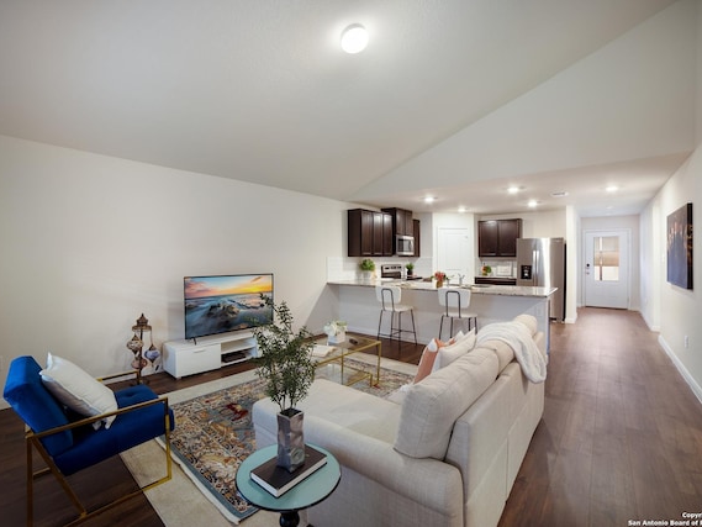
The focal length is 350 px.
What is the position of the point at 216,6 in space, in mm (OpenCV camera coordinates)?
(-978, -1857, 2468)

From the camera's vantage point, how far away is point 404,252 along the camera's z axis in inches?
293

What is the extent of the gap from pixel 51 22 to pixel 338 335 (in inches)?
136

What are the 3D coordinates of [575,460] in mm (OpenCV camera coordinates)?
(1539, 1357, 2436)

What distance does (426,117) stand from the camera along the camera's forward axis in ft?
14.4

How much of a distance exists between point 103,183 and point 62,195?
15.4 inches

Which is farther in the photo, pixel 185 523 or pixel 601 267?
pixel 601 267

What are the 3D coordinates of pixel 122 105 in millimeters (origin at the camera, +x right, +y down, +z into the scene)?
(-2078, -1435, 3067)

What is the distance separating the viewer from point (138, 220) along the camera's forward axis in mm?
3925

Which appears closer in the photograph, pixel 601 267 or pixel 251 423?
pixel 251 423

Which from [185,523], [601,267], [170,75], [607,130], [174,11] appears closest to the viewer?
[185,523]

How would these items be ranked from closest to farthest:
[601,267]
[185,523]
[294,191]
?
[185,523] → [294,191] → [601,267]

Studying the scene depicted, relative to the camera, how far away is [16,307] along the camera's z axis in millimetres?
3162

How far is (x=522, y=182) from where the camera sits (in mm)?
4897

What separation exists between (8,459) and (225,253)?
9.57 ft

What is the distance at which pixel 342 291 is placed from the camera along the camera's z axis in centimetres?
644

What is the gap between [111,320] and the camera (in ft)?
12.2

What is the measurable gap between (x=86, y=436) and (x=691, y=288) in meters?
5.42

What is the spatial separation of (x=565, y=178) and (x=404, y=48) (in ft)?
9.40

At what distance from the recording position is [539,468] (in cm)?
235

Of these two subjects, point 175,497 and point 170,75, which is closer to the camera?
point 175,497

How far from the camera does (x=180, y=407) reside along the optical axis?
3.16 metres

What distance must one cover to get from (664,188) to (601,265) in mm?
4719
